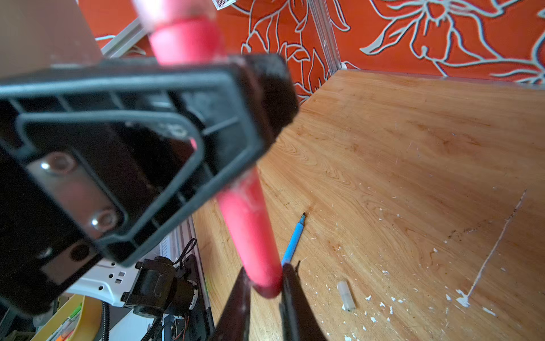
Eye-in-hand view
**Question:** If a laser pointer's dot moved from the blue pen located at x=296, y=236 to the red-pink pen located at x=186, y=14 on a screen displaying this picture, would it travel right or left?
**Answer:** left

**Question:** A person stands opposite the camera, facing it. Is 'reach left from the red-pink pen located at x=186, y=14' the right advice for getting the blue pen located at x=296, y=236?
**Answer:** yes

**Question:** If they were exactly equal in size, which would fill less of the frame: the red-pink pen located at x=186, y=14 or the blue pen located at x=296, y=236?
**Answer:** the blue pen

**Question:** If a grayscale depth render shows close things white and distant things black, which would be whiter, the red-pink pen located at x=186, y=14 or the blue pen located at x=296, y=236?
**Answer:** the red-pink pen

**Question:** With image rows numbered from the top starting at zero, is the row number of the red-pink pen located at x=186, y=14 smaller than that of the blue pen located at x=296, y=236?
**Answer:** yes

